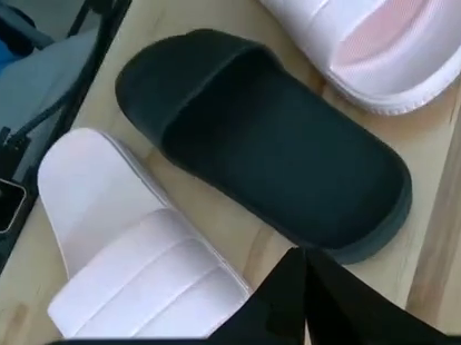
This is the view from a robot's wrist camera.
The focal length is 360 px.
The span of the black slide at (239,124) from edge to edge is 8.4 cm.
